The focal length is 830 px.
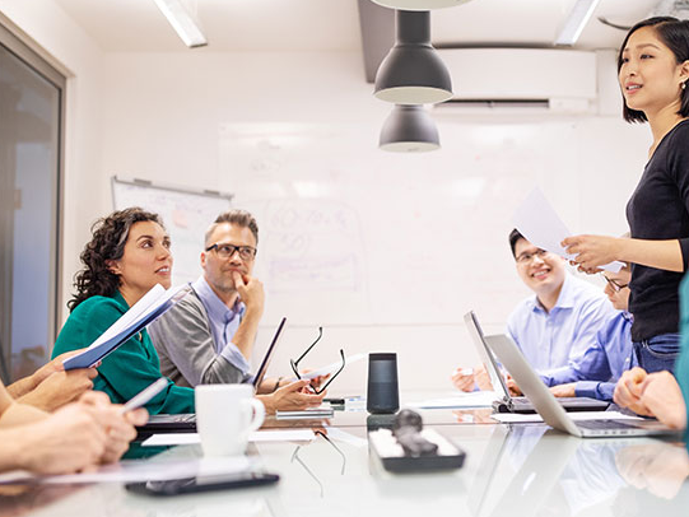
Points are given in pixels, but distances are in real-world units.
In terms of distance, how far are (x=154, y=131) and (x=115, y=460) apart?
452cm

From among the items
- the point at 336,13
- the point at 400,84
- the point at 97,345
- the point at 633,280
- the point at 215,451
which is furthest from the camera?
the point at 336,13

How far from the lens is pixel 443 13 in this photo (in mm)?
4725

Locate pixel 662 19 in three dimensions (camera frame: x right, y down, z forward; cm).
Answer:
(84, -63, 214)

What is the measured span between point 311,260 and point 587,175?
1882 millimetres

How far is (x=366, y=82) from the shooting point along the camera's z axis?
544cm

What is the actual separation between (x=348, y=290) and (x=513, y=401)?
130 inches

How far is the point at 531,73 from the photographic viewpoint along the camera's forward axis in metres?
5.26

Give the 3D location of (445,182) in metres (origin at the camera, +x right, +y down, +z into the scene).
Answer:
(0.65, -0.49, 5.34)

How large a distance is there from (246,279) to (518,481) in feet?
7.70

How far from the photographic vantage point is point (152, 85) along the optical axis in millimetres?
5517

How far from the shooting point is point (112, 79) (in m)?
5.53

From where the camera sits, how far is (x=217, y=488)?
990mm

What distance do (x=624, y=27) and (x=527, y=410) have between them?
150 inches

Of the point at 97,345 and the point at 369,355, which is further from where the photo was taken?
the point at 369,355

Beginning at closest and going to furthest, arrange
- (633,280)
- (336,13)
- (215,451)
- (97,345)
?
(215,451), (97,345), (633,280), (336,13)

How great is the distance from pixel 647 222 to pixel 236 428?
1.25 metres

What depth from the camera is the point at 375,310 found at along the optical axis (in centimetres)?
527

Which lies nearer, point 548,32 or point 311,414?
point 311,414

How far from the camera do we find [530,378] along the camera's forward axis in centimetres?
147

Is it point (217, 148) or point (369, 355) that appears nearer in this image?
point (369, 355)

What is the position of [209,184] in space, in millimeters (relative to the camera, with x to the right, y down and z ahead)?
(-860, -478, 5397)

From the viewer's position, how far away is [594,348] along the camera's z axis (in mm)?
3118
